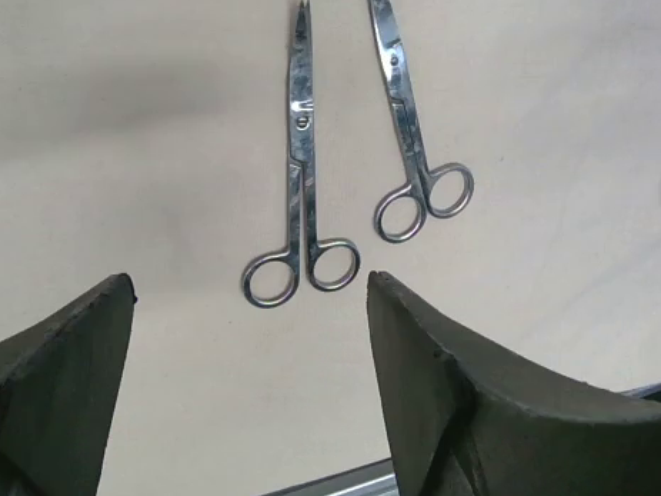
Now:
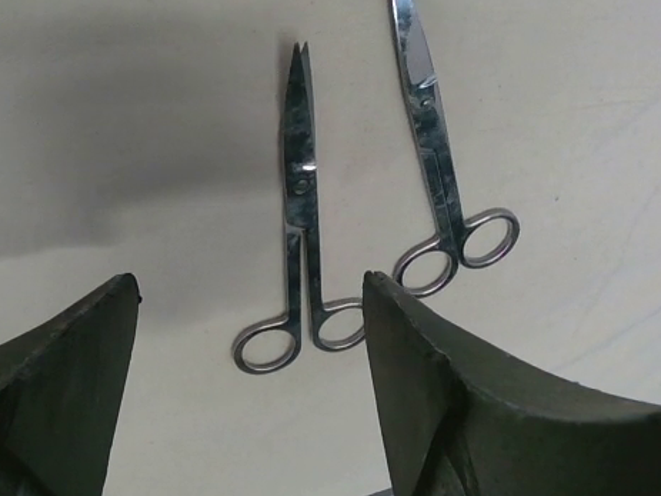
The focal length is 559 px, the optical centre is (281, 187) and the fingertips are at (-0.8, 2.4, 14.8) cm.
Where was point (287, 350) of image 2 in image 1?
[287, 286]
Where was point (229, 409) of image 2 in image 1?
[236, 345]
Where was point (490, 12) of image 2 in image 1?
out of view
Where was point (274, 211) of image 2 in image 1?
[279, 144]
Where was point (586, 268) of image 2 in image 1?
[532, 229]
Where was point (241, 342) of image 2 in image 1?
[249, 273]
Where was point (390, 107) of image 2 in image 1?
[368, 62]
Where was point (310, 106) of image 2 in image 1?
[310, 54]
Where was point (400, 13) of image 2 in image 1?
out of view
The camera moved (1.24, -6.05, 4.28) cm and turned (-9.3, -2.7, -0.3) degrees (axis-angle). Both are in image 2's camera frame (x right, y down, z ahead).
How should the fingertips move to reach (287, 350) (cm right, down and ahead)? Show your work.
Same point in image 1: (287, 286)
Lens distortion: small
Without the rotation = (287, 286) rotated by (9.3, 2.7, 0.3) degrees = (313, 194)
Disparity in y = 194 − 350 = -156 px
Pixels from centre = 194 − 187 = 7 px
Depth = (focal length × move down − pixels from centre × move ahead) ÷ disparity = (559 × (-6.05) − 7 × 4.28) ÷ (-156) = (-3381.95 − 29.96) ÷ (-156) = -3411.91 ÷ (-156) = 21.9 cm
Right of the camera = (x − centre x) × depth ÷ focal length = (287 − 281) × 21.9 ÷ 559 = 0.2 cm
Down from the camera = (y − centre y) × depth ÷ focal length = (350 − 187) × 21.9 ÷ 559 = 6.4 cm
From the fingertips = (right, down, depth) − fingertips = (0.2, 6.4, 21.9) − (-0.8, 2.4, 14.8) = (1.0, 4.0, 7.1) cm
Between the fingers? no
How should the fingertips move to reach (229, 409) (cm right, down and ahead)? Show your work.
Same point in image 1: (236, 345)
Lens distortion: small
Without the rotation = (236, 345) rotated by (9.3, 2.7, 0.3) degrees = (263, 250)
Disparity in y = 250 − 409 = -159 px
Pixels from centre = 250 − 187 = 63 px
Depth = (focal length × move down − pixels from centre × move ahead) ÷ disparity = (559 × (-6.05) − 63 × 4.28) ÷ (-159) = (-3381.95 − 269.64) ÷ (-159) = -3651.59 ÷ (-159) = 23.0 cm
Right of the camera = (x − centre x) × depth ÷ focal length = (229 − 281) × 23.0 ÷ 559 = -2.1 cm
Down from the camera = (y − centre y) × depth ÷ focal length = (409 − 187) × 23.0 ÷ 559 = 9.1 cm
From the fingertips = (right, down, depth) − fingertips = (-2.1, 9.1, 23.0) − (-0.8, 2.4, 14.8) = (-1.3, 6.7, 8.2) cm
Between the fingers? no
